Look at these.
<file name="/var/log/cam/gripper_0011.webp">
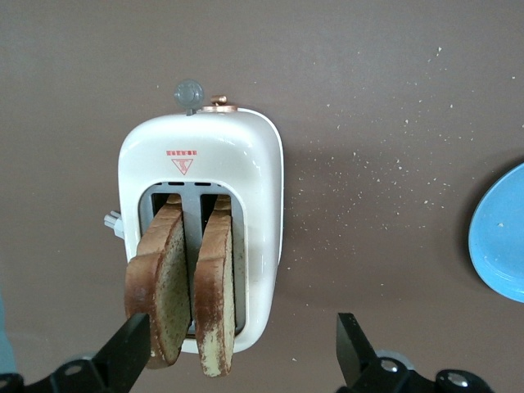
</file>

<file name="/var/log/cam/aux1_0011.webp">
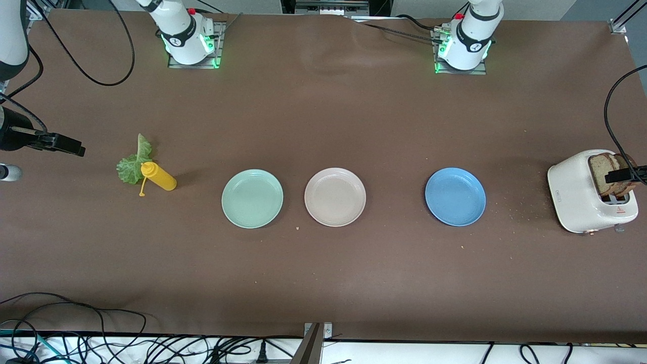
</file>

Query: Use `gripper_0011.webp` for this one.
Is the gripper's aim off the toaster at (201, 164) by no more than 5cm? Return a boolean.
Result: false
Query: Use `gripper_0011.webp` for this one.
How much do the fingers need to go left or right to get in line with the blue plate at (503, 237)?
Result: The TCP must translate sideways to align with the blue plate at (503, 237), by 31.1cm right.
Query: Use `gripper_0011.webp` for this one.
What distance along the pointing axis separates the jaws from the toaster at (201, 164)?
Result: Ignoring sideways offset, the toaster at (201, 164) is ahead of the fingertips along the approach axis by 8.5cm.
